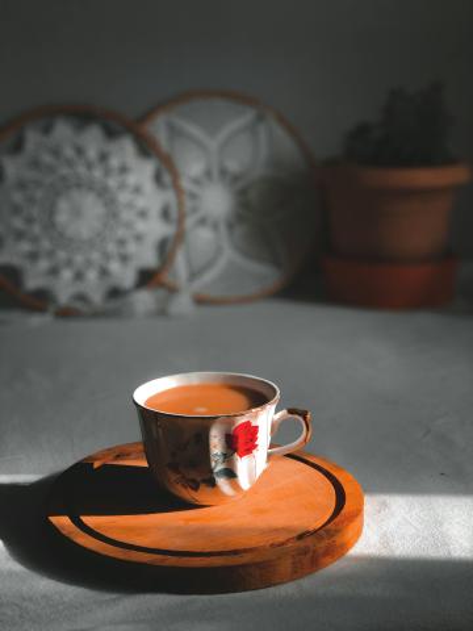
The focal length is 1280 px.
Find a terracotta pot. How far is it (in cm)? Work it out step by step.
Location: (390, 283)
Edges: (325, 280), (453, 284)
Span in pixels = sqrt((453 - 325)**2 + (284 - 280)**2) = 128 px
Actual span ~ 14.5 cm
Distance from the camera = focal length * actual span / span in pixels = 1280 * 14.5 / 128 = 145.0 cm
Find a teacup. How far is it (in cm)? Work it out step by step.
Location: (213, 439)
Edges: (145, 446), (310, 429)
Span in pixels = sqrt((310 - 145)**2 + (446 - 429)**2) = 166 px
Actual span ~ 9.3 cm
Distance from the camera = focal length * actual span / span in pixels = 1280 * 9.3 / 166 = 71.7 cm
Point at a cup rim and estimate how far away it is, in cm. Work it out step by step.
Location: (209, 372)
Edges: (133, 396), (280, 392)
Span in pixels = sqrt((280 - 133)**2 + (396 - 392)**2) = 147 px
Actual span ~ 8.5 cm
Distance from the camera = focal length * actual span / span in pixels = 1280 * 8.5 / 147 = 74.0 cm
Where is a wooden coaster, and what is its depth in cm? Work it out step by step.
Location: (210, 535)
Edges: (47, 512), (360, 530)
Span in pixels = sqrt((360 - 47)**2 + (530 - 512)**2) = 314 px
Actual span ~ 17.5 cm
Distance from the camera = focal length * actual span / span in pixels = 1280 * 17.5 / 314 = 71.3 cm
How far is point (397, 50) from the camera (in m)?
1.560
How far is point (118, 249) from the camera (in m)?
1.444
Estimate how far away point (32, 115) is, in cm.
145.6
